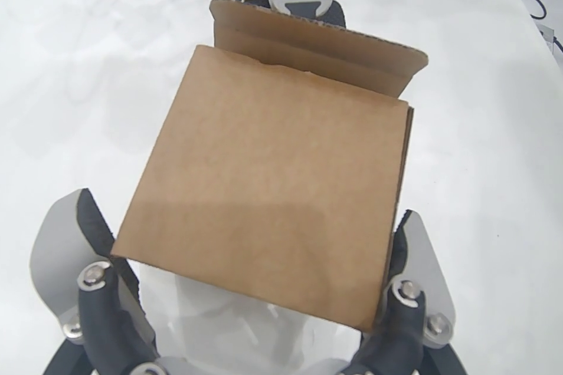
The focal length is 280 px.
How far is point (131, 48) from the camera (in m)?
0.207
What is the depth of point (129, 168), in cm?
17.7
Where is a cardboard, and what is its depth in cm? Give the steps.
Pixel: (268, 187)
Edge pixels: (241, 293), (322, 24)
Span in pixels = √((322 − 241)² + (293 − 24)²) = 281 px
Actual span ≈ 8.8 cm
Depth = focal length × actual span / span in pixels = 280 × 8.8 / 281 = 8.8 cm
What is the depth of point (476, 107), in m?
0.205
